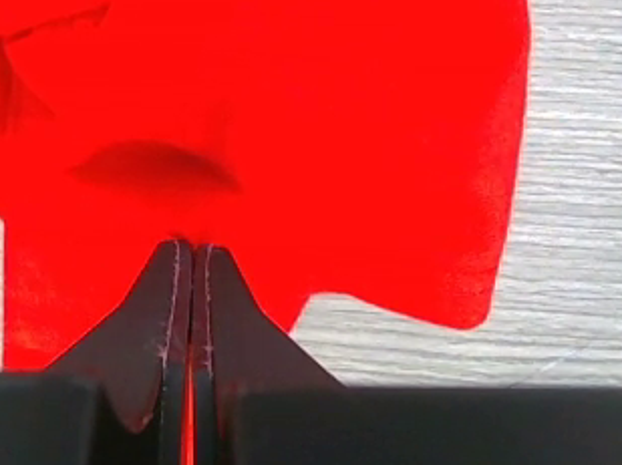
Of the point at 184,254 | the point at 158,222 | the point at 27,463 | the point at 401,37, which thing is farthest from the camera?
the point at 158,222

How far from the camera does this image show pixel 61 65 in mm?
183

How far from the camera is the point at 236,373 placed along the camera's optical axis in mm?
86

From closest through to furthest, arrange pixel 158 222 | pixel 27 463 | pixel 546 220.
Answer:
pixel 27 463 → pixel 158 222 → pixel 546 220

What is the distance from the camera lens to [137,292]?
11.5cm

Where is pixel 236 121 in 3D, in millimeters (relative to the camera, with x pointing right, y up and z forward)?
(-18, 27, 188)

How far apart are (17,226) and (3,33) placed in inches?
1.94

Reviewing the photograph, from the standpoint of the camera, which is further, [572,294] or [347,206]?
[572,294]

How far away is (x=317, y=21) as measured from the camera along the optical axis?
0.175m

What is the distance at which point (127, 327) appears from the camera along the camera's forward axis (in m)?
0.100

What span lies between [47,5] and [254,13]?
0.162 feet

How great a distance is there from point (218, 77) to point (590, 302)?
0.123m

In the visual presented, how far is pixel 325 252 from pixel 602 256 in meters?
0.079

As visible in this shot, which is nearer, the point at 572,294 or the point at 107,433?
the point at 107,433

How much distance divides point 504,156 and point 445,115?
1.7 cm

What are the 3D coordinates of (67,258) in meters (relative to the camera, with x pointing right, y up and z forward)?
(-0.063, -0.007, 0.198)

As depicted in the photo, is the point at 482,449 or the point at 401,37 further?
the point at 401,37

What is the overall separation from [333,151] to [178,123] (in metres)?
0.039

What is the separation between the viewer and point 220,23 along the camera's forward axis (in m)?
0.180

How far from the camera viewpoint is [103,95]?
0.610 feet

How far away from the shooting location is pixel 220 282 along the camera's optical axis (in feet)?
0.395

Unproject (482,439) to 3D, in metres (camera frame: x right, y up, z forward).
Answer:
(0.007, -0.009, 0.036)

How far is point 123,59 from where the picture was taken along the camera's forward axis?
7.20 inches
